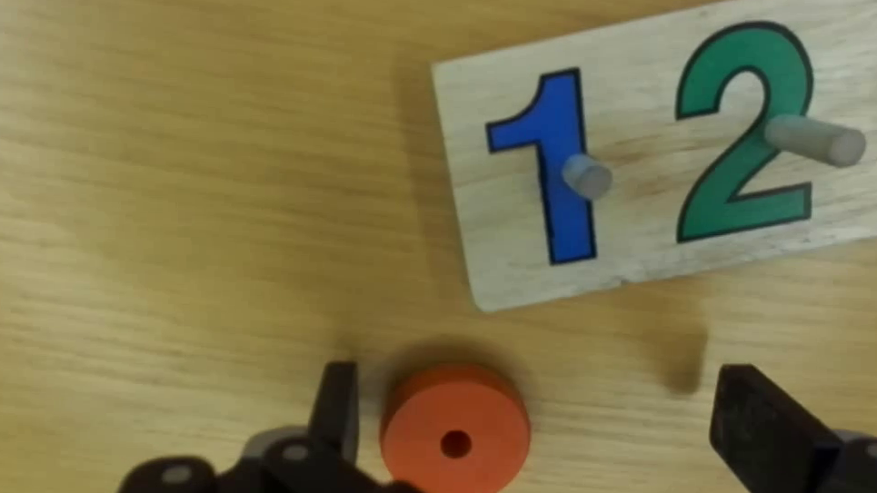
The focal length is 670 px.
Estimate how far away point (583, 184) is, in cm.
12.6
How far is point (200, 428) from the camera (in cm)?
16.8
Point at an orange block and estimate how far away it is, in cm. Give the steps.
Position in the image: (455, 414)
Edges: (380, 434), (531, 434)
Span in pixels = 531 - 380 = 151 px
Real span ≈ 3.6 cm
Distance from the camera = focal length × real span / span in pixels = 670 × 3.6 / 151 = 16.0 cm
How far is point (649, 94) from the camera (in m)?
0.13
